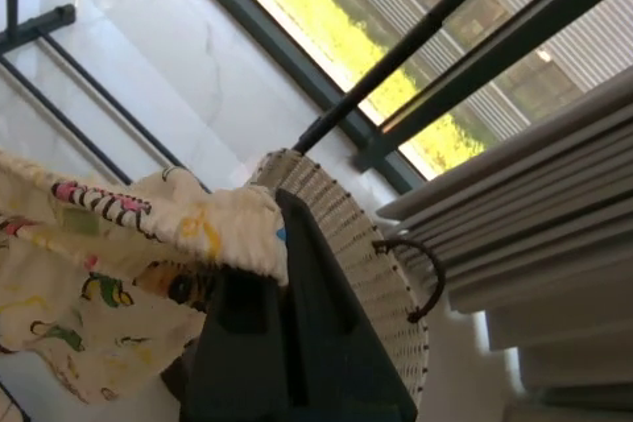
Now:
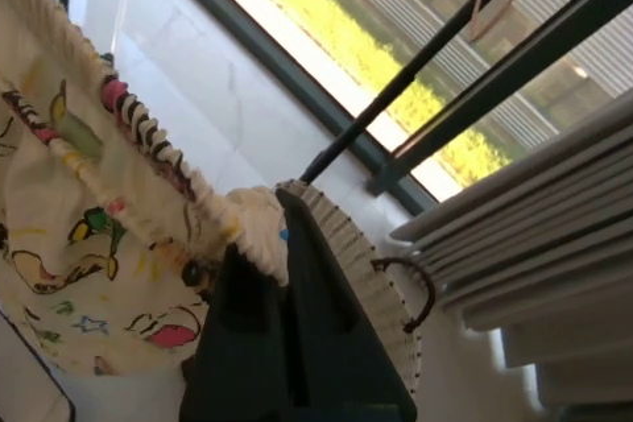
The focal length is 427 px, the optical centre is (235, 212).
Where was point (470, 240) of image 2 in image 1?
[462, 220]
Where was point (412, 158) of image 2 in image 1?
[397, 135]
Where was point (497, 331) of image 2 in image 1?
[482, 314]
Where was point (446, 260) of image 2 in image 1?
[436, 239]
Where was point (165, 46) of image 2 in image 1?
[134, 2]
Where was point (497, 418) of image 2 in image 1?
[481, 402]
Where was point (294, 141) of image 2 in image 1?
[277, 112]
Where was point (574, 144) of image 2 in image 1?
[581, 117]
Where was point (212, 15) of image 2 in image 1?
out of view
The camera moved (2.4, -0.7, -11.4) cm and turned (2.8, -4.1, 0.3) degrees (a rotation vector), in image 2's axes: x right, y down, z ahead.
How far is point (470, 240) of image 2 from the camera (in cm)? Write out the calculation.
Match in image 1: (462, 220)
Lens distortion: small
Corrected for the turn = (462, 220) rotated by (-2.8, 4.1, -0.3) degrees = (503, 240)
Shift in x = 503 - 470 = 33 px
Pixels from centre = 503 - 235 = 268 px
Depth = (focal length * move right - pixels from centre * move ahead) / shift = (427 * 2.4 - 268 * (-11.4)) / 33 = (1024.8 - (-3055.2)) / 33 = 4080 / 33 = 123.6 cm
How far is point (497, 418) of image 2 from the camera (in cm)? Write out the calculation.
Match in image 1: (481, 402)
Lens distortion: small
Corrected for the turn = (481, 402) rotated by (-2.8, 4.1, -0.3) degrees = (531, 436)
Shift in x = 531 - 497 = 34 px
Pixels from centre = 531 - 235 = 296 px
Depth = (focal length * move right - pixels from centre * move ahead) / shift = (427 * 2.4 - 296 * (-11.4)) / 34 = (1024.8 - (-3374.4)) / 34 = 4399.2 / 34 = 129.4 cm
